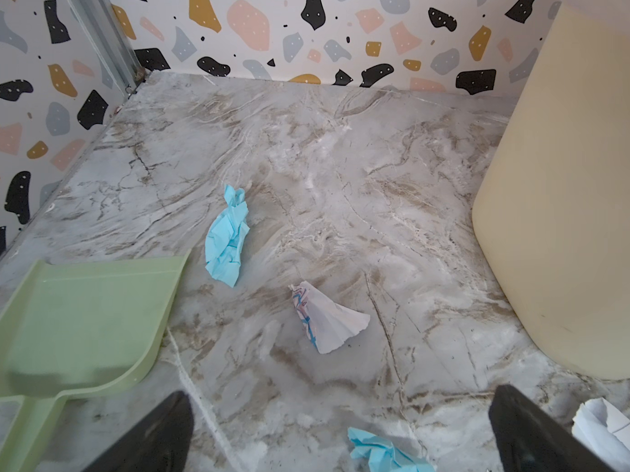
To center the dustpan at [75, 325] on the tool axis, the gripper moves 8.3 in to the left and 3.3 in down.
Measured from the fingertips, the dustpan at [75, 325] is 10.3 in away.
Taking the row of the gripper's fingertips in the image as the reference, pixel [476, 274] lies above it.
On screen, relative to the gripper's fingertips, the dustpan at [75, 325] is higher.
